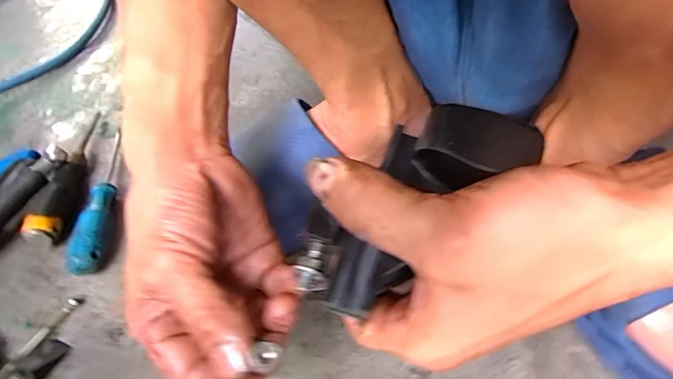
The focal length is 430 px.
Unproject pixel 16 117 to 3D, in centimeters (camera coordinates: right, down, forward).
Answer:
(-40.4, -9.3, 57.7)

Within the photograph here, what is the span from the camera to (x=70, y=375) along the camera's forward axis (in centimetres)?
33.3

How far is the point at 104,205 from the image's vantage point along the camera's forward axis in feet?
1.383

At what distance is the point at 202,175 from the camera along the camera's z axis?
0.246 metres

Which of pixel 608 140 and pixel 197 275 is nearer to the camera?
pixel 197 275

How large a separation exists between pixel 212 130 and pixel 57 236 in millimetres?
235

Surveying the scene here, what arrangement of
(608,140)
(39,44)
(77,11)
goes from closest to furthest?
(608,140), (39,44), (77,11)

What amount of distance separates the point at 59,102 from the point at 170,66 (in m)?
0.407

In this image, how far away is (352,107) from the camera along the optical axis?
12.86 inches

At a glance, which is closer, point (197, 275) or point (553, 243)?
point (553, 243)

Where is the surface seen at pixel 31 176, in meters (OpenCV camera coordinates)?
(-0.291, -0.014, 0.438)

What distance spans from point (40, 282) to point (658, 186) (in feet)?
1.463

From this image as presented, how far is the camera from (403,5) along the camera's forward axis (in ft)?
0.823

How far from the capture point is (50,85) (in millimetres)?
631

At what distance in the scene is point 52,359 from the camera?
13.23 inches

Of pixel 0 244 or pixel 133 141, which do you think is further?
pixel 0 244

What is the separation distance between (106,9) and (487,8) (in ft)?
2.496

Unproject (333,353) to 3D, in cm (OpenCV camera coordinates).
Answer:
(-0.1, 11.4, 31.1)

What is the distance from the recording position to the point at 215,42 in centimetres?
29.3

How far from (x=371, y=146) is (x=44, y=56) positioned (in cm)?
60.3

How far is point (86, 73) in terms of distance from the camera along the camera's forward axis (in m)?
0.644

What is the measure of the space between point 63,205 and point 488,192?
433mm

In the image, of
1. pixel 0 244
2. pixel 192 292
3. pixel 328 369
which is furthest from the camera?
pixel 0 244
